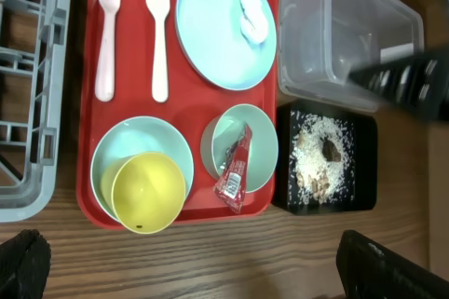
Would the cup survive a crop that discards everything to the right of the gripper? -> yes
Would you be wrong to say the cup is in neither the centre nor the right of the picture? -> no
